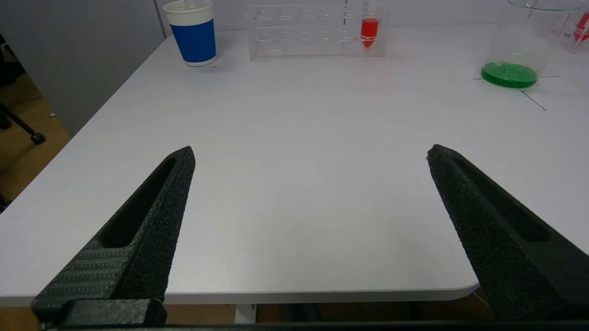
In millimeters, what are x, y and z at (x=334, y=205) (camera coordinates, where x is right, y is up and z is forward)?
(40, -39, 277)

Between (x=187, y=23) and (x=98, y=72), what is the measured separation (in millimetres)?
534

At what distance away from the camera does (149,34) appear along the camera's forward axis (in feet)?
2.49

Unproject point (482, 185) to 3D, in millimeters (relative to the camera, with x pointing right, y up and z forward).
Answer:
(60, -7, 93)

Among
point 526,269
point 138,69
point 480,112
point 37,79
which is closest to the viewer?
point 526,269

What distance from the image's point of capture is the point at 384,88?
44.5 cm

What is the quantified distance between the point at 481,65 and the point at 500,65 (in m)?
0.06

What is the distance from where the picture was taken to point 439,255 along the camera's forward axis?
0.771 ft

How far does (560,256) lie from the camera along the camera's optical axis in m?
0.07

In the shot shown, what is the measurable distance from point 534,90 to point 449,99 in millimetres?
128

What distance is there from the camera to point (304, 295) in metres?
0.22

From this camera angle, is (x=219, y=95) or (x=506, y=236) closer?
(x=506, y=236)

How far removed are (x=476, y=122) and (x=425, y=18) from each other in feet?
1.31

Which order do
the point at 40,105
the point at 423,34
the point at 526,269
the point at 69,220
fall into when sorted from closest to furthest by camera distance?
the point at 526,269 → the point at 69,220 → the point at 423,34 → the point at 40,105

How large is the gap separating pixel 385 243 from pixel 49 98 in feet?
3.63

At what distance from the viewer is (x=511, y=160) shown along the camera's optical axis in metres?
0.31

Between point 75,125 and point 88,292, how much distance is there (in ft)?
3.83

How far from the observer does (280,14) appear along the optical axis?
58.4 centimetres

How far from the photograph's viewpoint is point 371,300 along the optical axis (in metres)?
0.22

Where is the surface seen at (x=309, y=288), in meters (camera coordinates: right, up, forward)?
(0.013, -0.093, 0.220)

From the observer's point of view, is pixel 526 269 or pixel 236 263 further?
pixel 236 263

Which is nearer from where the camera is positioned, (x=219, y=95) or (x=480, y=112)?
(x=480, y=112)

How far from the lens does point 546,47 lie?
1.304 ft
